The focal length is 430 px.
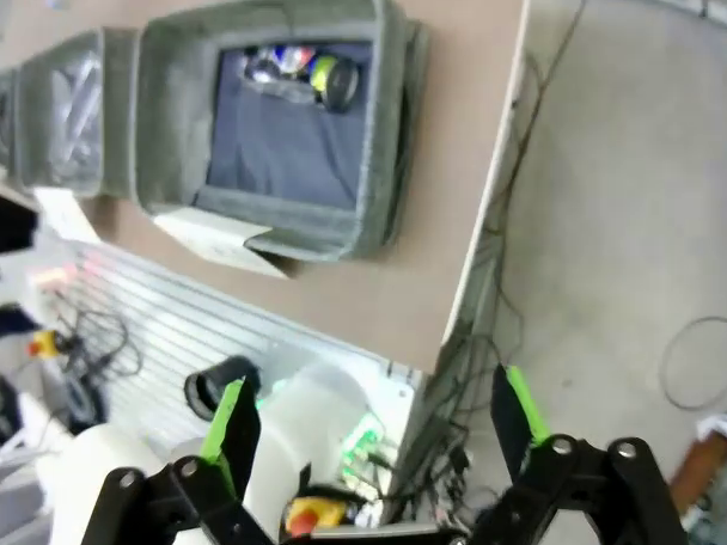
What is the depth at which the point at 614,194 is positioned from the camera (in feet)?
3.45

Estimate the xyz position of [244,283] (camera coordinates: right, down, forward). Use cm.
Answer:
(-13.7, 1.3, 49.0)

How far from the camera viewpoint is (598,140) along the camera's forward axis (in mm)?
1041

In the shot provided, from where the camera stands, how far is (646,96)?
0.96 m

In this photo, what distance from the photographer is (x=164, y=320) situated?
76.0cm

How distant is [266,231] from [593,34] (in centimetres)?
113.7

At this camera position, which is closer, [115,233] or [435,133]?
[435,133]

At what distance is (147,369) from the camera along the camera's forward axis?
0.81 metres

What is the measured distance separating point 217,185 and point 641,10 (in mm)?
1236

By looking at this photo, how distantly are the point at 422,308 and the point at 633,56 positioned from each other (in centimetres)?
108.9

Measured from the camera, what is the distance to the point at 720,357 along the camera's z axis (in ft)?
3.18

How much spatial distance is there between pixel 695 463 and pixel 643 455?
1.50m

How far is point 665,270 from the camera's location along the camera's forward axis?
3.344ft

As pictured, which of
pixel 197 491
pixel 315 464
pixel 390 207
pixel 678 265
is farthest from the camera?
pixel 678 265

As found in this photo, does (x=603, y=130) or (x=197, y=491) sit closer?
(x=197, y=491)

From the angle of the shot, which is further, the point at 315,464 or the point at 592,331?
the point at 592,331

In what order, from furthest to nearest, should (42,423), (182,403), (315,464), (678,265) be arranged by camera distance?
(678,265)
(42,423)
(182,403)
(315,464)

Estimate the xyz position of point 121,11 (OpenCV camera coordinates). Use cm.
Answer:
(-37.5, -41.1, 51.9)

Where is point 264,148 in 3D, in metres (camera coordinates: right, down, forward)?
(-0.105, -0.133, 0.447)

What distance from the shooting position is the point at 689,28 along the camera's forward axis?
849mm

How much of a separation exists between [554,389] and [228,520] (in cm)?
131.2

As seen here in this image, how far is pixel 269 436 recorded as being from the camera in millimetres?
452
